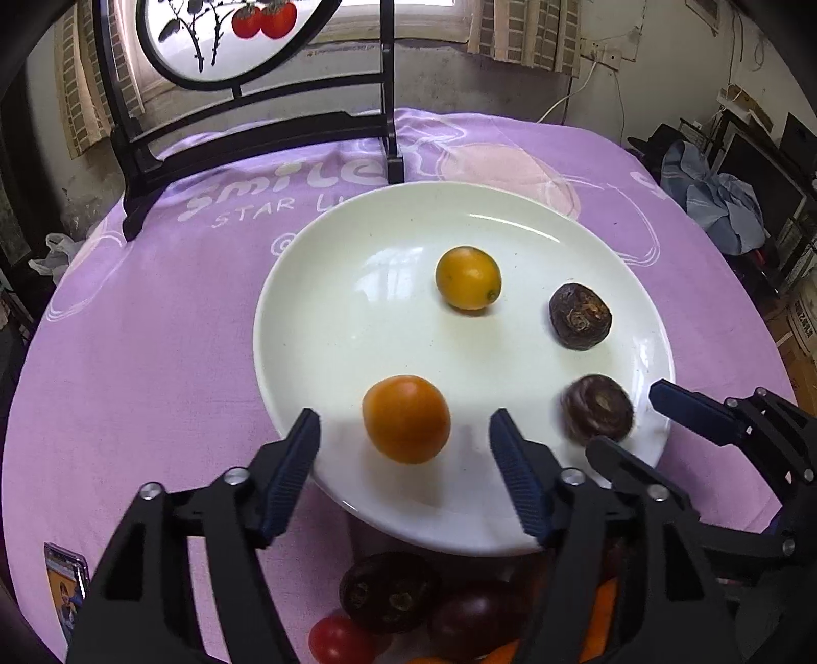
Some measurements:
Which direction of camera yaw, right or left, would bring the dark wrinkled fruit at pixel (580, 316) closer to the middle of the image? Right
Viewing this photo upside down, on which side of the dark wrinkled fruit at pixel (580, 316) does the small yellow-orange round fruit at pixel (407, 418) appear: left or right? Right
